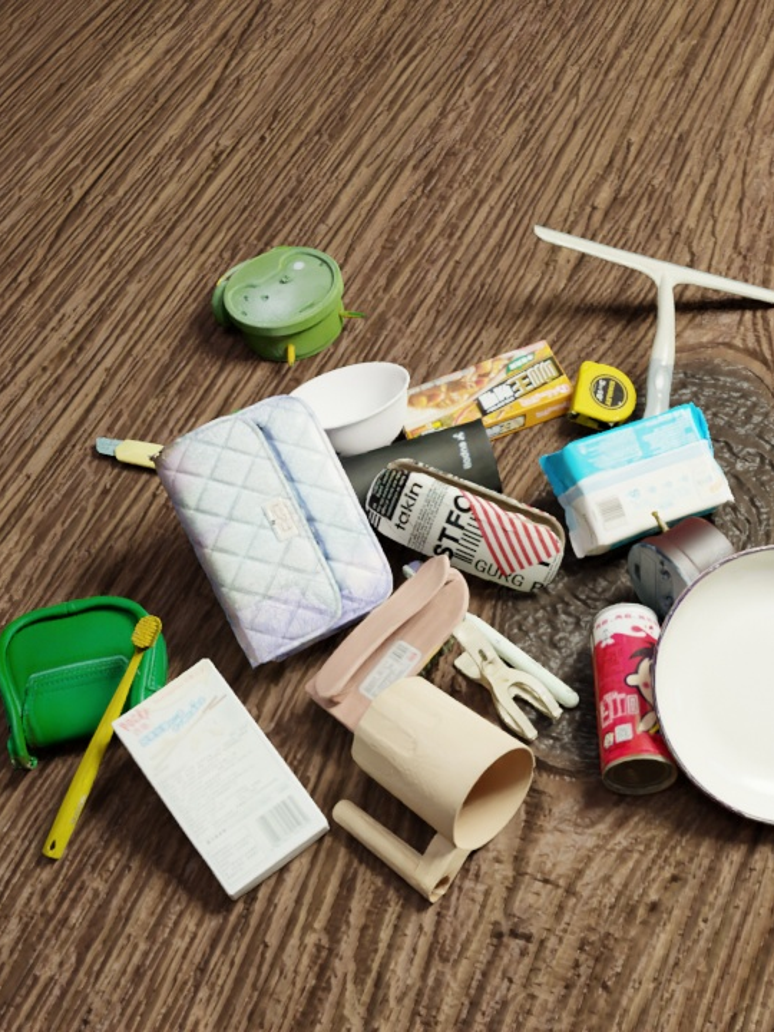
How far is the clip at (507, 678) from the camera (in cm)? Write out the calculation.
Edge pixels: (458, 624), (555, 721)
Real size parallel to the image plane ≈ 10.3 cm
Size in the image = √((555 − 458)² + (721 − 624)²) = 137 px
Focal length ≈ 1320 px
Distance from the camera = focal length × real size / size in the image = 1320 × 10.3 / 137 = 99.2 cm
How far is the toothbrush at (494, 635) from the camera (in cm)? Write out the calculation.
Edge pixels: (404, 567), (577, 706)
Real size parallel to the image plane ≈ 17.4 cm
Size in the image = √((577 − 404)² + (706 − 567)²) = 222 px
Distance from the camera = focal length × real size / size in the image = 1320 × 17.4 / 222 = 103.5 cm
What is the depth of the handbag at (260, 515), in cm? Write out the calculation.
Edge pixels: (223, 416), (329, 636)
Real size parallel to the image plane ≈ 19.2 cm
Size in the image = √((329 − 223)² + (636 − 416)²) = 244 px
Distance from the camera = focal length × real size / size in the image = 1320 × 19.2 / 244 = 103.9 cm
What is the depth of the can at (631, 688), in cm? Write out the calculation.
Edge pixels: (618, 603), (642, 795)
Real size parallel to the image plane ≈ 14.0 cm
Size in the image = √((642 − 618)² + (795 − 603)²) = 193 px
Distance from the camera = focal length × real size / size in the image = 1320 × 14.0 / 193 = 95.8 cm
